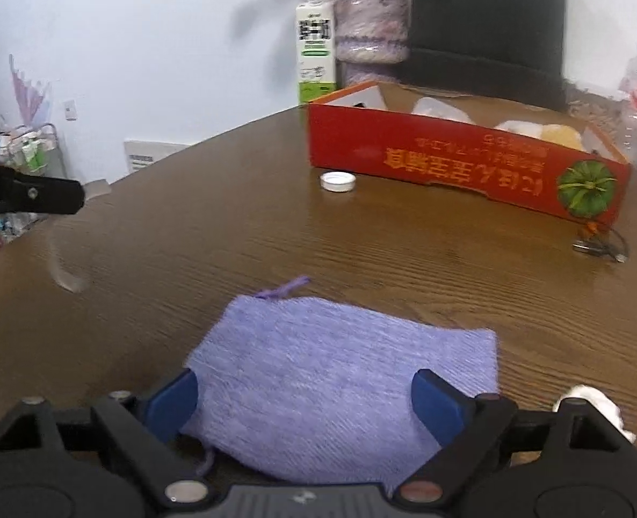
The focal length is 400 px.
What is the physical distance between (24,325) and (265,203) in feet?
0.73

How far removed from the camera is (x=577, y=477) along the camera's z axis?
0.05 m

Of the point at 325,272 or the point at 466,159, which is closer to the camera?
the point at 325,272

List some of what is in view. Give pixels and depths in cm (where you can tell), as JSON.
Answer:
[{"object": "purple cloth", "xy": [343, 376], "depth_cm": 17.4}, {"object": "crumpled white wad", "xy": [595, 403]}]

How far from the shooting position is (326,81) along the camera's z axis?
692 mm

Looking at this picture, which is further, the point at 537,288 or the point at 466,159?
the point at 466,159

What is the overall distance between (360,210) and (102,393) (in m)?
0.24

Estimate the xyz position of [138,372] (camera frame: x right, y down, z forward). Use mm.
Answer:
(-93, 58, 186)

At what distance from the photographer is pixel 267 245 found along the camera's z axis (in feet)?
0.95

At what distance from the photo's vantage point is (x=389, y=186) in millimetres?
378

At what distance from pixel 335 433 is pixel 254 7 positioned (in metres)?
0.91

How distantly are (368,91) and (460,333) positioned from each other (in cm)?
42.3

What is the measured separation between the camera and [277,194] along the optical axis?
366mm

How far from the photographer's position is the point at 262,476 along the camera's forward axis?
141 millimetres

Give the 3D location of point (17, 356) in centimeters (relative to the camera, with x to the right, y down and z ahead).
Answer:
(-18.5, 5.8, 19.1)

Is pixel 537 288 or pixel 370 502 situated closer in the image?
pixel 370 502

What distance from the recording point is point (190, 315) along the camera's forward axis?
8.84 inches

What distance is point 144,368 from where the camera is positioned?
188 mm
